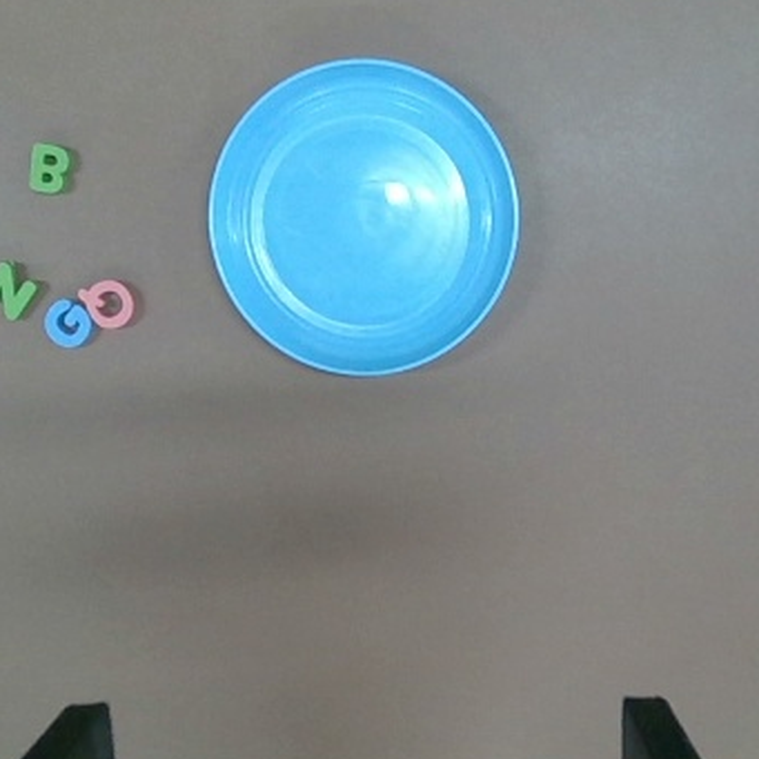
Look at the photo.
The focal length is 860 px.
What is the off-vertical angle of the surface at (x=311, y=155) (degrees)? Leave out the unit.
88

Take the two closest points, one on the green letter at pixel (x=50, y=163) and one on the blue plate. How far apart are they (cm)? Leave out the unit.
10

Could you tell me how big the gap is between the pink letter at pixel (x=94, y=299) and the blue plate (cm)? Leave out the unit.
7

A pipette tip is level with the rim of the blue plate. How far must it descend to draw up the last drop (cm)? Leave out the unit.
2

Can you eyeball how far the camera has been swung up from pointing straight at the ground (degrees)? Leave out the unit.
10

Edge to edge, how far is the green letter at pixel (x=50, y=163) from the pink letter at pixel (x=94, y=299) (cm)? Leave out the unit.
6

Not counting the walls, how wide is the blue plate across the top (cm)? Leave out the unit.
19

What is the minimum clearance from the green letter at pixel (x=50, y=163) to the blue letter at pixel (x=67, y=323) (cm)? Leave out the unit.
7

